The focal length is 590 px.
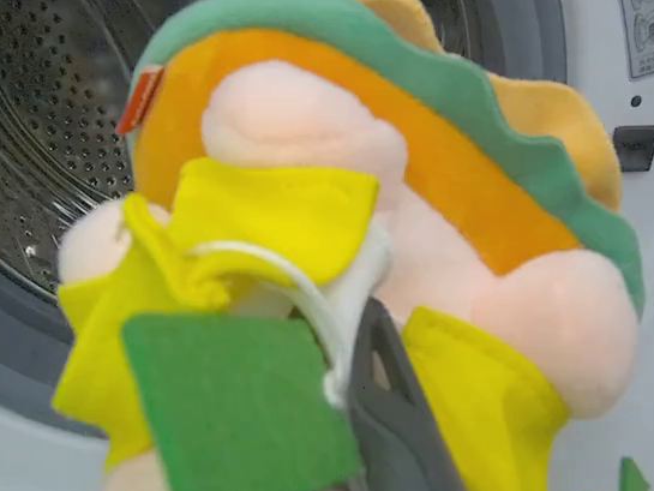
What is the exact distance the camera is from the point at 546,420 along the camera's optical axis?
0.366 ft

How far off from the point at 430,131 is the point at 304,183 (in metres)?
0.041

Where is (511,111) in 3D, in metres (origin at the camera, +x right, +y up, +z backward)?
(0.045, 0.032, -0.143)

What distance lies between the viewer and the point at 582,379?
0.112 m

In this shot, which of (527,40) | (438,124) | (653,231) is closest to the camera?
(438,124)

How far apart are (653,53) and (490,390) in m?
0.215

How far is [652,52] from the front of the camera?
252 millimetres

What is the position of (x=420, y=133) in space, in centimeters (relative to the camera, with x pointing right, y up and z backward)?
(2.1, 2.4, -13.1)

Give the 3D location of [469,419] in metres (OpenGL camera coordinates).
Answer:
(0.025, -0.031, -0.101)

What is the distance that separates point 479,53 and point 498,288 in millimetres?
175

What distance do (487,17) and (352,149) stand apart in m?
0.163

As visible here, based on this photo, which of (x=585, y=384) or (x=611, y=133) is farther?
(x=611, y=133)

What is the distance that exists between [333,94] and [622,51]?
0.191 m

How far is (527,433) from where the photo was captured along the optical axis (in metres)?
0.107

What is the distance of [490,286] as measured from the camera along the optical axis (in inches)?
4.82

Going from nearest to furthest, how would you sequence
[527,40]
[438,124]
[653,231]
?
[438,124] < [527,40] < [653,231]

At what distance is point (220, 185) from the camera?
105 millimetres

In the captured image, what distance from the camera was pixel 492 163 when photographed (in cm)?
13.7

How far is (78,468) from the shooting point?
13.31 inches

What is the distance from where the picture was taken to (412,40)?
0.466ft

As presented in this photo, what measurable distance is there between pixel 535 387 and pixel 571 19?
19.1cm

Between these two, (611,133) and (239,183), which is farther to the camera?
(611,133)
